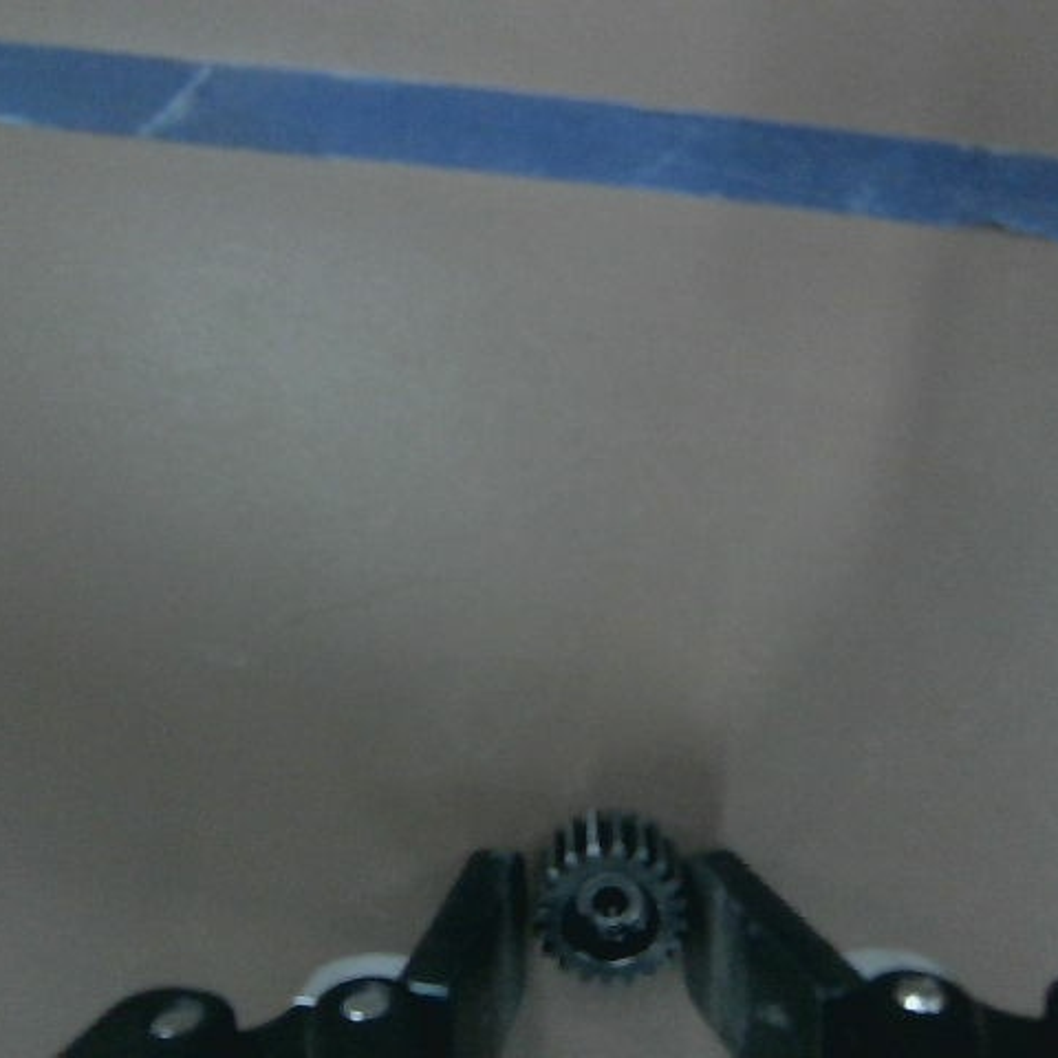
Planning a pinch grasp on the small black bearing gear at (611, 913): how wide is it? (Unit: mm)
Best guess: 20 mm.
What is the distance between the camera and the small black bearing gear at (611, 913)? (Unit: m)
It's roughly 0.146 m from the lens.
